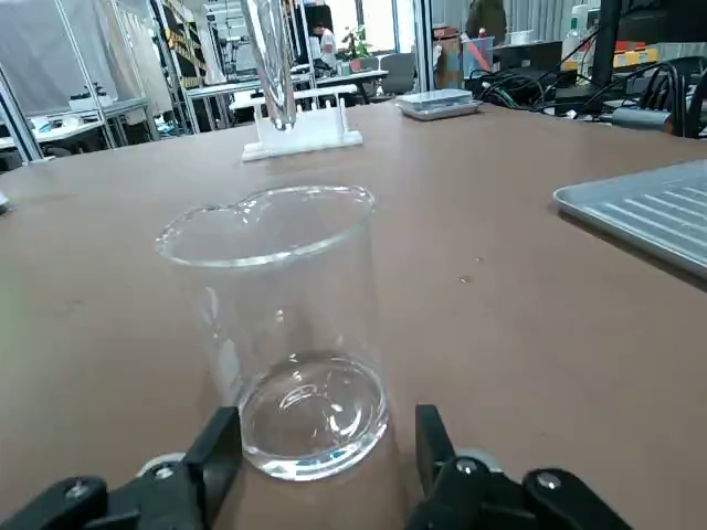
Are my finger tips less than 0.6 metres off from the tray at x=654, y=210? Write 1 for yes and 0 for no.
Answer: 1
